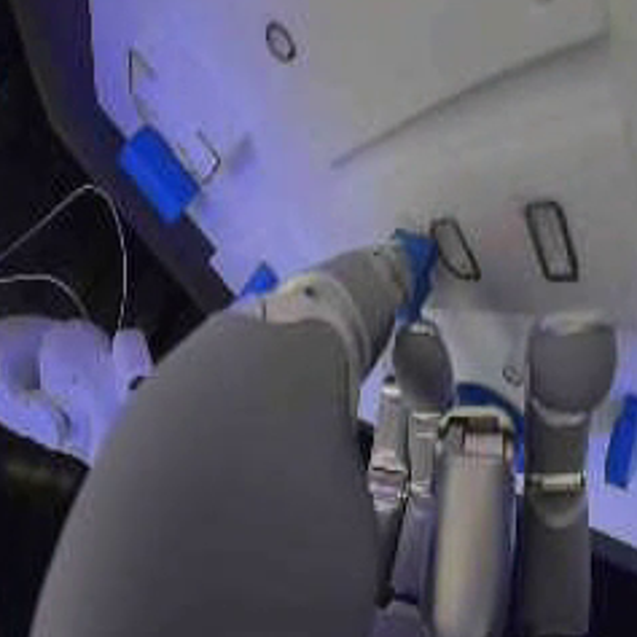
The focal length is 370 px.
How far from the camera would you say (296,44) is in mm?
114

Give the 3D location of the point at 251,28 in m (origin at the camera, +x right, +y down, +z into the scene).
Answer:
(-0.024, -0.087, 0.121)

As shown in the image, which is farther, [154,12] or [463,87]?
[154,12]

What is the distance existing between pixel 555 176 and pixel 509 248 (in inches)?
1.13

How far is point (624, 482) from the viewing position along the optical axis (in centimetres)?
10.0

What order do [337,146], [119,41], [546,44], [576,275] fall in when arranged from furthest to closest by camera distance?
1. [119,41]
2. [337,146]
3. [576,275]
4. [546,44]

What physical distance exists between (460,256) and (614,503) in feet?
0.515

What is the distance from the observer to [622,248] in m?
0.079

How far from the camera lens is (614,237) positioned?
0.261 feet

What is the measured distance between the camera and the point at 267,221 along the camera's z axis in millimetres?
228

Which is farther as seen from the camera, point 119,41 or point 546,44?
point 119,41

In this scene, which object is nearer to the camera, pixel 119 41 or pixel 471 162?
pixel 471 162

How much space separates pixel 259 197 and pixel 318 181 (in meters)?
0.059

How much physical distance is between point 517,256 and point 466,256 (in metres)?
0.021

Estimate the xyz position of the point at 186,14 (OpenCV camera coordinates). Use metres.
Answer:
(-0.056, -0.110, 0.138)

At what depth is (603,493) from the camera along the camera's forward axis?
159 millimetres

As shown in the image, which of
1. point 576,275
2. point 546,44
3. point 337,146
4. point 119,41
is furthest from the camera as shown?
point 119,41

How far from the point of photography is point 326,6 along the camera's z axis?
0.096m

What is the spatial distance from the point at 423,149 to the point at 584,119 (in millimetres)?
53

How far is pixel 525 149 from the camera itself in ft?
0.286

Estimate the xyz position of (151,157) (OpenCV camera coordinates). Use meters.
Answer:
(-0.120, -0.098, 0.245)

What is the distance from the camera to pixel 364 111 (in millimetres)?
115
